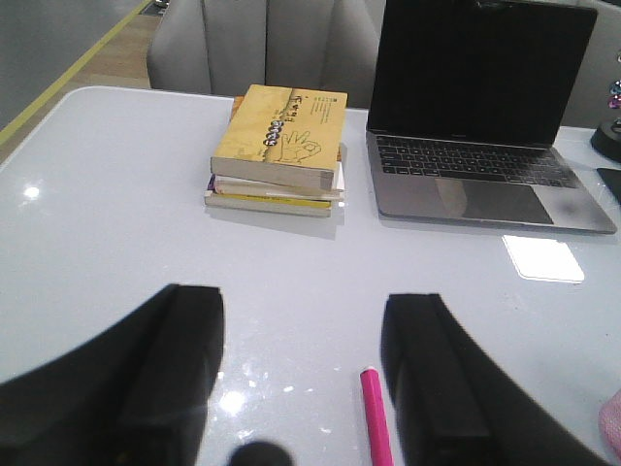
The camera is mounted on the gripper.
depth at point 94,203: 560 millimeters
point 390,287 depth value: 499 millimeters
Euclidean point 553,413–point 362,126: 494 millimeters
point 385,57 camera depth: 693 millimeters
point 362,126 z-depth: 772 millimeters
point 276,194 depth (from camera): 570 millimeters
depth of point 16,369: 389 millimeters
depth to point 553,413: 406 millimeters
